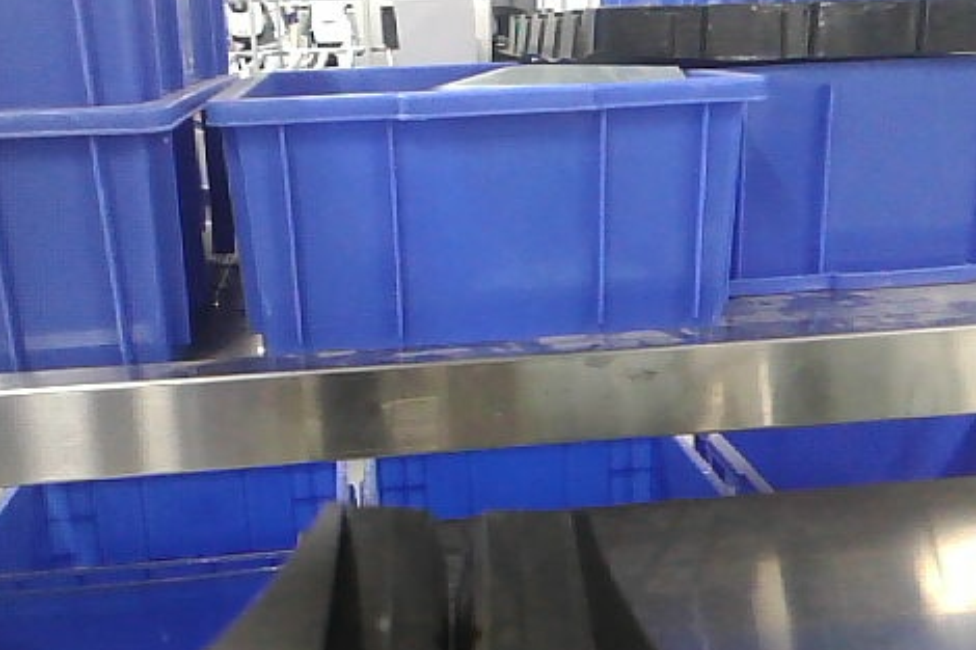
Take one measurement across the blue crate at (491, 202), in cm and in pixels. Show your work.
Physical size: about 32.2 cm
Edges: (236, 215), (733, 191)
Size in pixels = sqrt((733 - 236)^2 + (215 - 191)^2) = 498 px
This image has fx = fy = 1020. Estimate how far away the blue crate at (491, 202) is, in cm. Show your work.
Distance = focal length * physical size / size in pixels = 1020 * 32.2 / 498 = 66.0 cm
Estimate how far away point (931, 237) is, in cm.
79.6
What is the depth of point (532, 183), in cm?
65.4
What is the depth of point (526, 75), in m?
0.781
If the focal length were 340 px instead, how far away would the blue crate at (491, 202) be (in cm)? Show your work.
Distance = focal length * physical size / size in pixels = 340 * 32.2 / 498 = 22.0 cm
